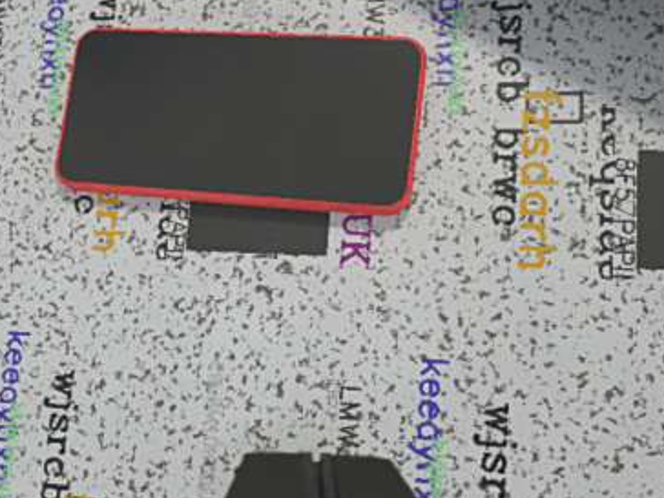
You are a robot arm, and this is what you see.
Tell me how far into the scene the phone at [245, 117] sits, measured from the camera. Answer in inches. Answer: 12.4 inches
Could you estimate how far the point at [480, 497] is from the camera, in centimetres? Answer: 28.3 centimetres
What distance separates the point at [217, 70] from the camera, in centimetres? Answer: 32.0 centimetres
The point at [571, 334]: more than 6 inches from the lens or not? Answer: yes
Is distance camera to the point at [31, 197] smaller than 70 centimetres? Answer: yes
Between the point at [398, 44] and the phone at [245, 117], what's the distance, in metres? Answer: 0.066 metres
